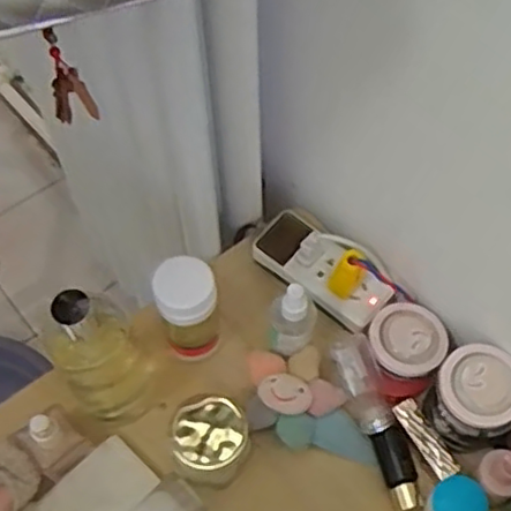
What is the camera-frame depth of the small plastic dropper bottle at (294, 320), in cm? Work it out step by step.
Opposite edges: (300, 284), (285, 357)
Real span across the view ≈ 6.5 cm
Span in pixels = sqrt((300 - 285)^2 + (357 - 284)^2) = 75 px
Focal length ≈ 750 px
Depth = focal length * real span / span in pixels = 750 * 6.5 / 75 = 65.0 cm
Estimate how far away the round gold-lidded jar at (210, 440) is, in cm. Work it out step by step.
Opposite edges: (212, 394), (212, 485)
Real span across the view ≈ 7.7 cm
Span in pixels = 485 - 394 = 91 px
Depth = focal length * real span / span in pixels = 750 * 7.7 / 91 = 63.5 cm
